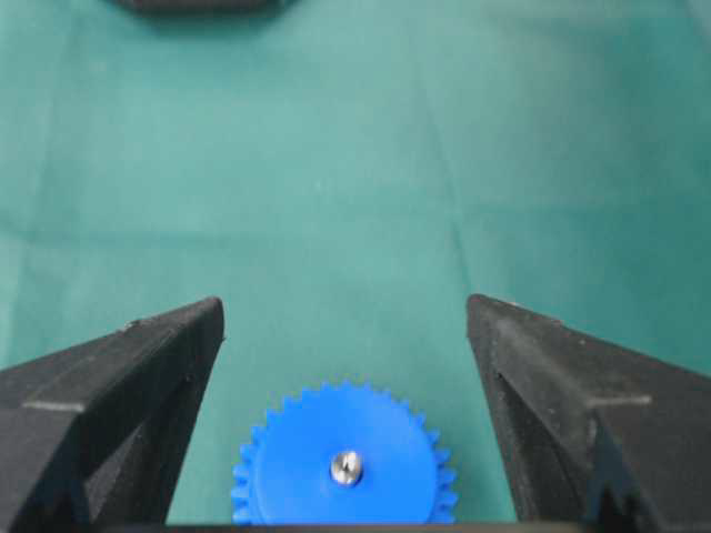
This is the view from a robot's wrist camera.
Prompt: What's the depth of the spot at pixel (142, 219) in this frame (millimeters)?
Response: 383

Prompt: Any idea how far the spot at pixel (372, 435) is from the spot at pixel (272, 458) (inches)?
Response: 1.6

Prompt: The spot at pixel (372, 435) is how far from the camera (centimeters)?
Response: 28.3

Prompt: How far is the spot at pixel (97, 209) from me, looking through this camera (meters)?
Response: 0.385

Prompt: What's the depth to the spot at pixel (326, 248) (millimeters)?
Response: 380

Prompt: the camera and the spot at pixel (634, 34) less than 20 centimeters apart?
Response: no

